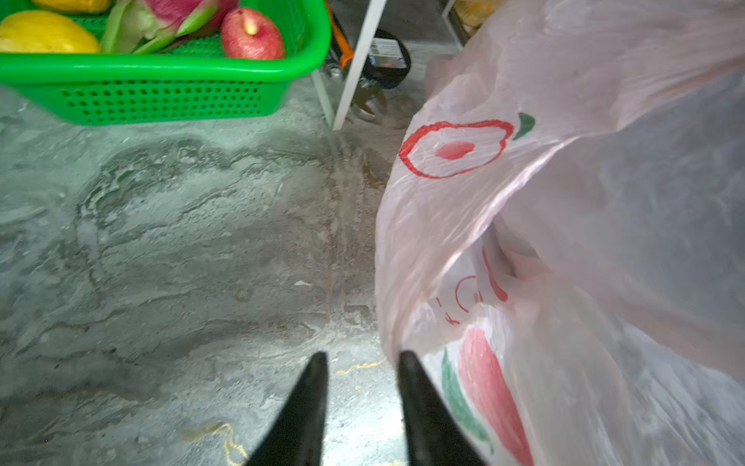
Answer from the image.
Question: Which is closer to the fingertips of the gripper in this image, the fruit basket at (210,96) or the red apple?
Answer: the fruit basket

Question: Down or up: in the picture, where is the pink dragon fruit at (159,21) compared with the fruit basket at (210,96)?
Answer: up

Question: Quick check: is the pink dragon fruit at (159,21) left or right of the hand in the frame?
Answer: left

